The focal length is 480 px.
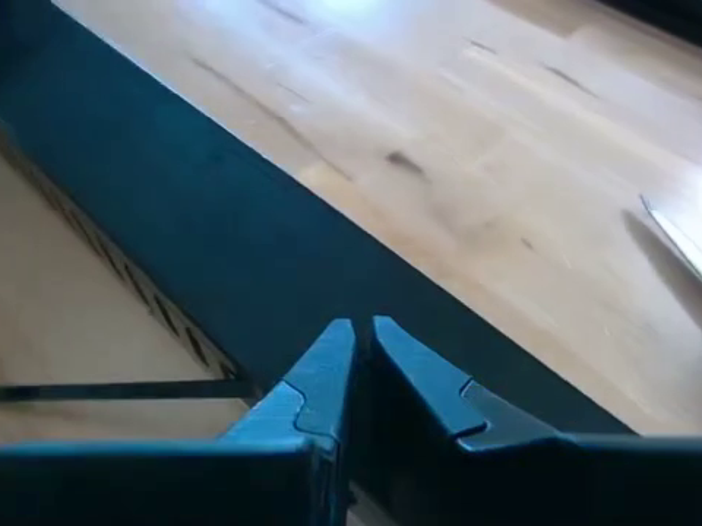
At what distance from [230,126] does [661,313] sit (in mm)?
185

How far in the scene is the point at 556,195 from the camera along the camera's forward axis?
0.665 feet

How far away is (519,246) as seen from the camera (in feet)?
0.61

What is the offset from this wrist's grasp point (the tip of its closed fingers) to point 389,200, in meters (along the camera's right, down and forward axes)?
(0.012, -0.044, 0.081)

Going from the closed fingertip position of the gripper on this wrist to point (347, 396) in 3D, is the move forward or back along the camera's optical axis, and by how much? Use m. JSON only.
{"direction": "back", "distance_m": 0.037}

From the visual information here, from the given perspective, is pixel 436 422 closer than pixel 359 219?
Yes

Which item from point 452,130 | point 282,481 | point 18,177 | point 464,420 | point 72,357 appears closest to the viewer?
point 282,481

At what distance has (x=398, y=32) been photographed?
0.25 meters

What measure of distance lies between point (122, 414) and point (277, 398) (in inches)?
3.78

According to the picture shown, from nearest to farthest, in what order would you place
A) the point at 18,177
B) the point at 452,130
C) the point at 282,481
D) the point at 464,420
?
the point at 282,481 → the point at 464,420 → the point at 18,177 → the point at 452,130

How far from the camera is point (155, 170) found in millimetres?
161

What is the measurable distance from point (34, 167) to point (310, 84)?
0.402 feet

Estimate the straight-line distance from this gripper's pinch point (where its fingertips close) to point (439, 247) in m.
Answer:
0.08

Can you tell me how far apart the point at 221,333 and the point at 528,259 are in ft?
0.39

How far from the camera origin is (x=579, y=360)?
16.4cm

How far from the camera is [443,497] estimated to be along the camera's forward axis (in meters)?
0.06

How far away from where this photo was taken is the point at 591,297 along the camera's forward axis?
178mm

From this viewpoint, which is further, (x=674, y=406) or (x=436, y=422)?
(x=674, y=406)

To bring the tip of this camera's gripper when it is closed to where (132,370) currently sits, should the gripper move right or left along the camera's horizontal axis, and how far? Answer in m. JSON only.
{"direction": "left", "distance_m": 0.073}

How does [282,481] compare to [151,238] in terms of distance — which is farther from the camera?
[151,238]

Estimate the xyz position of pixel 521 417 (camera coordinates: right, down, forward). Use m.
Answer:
(0.023, 0.021, 0.064)

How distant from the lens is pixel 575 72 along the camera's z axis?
0.25m

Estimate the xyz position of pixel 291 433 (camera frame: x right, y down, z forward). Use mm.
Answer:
(-7, 21, 57)

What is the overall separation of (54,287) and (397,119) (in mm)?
155

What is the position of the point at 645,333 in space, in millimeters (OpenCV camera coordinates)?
(104, 25, 173)

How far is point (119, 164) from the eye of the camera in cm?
16.1
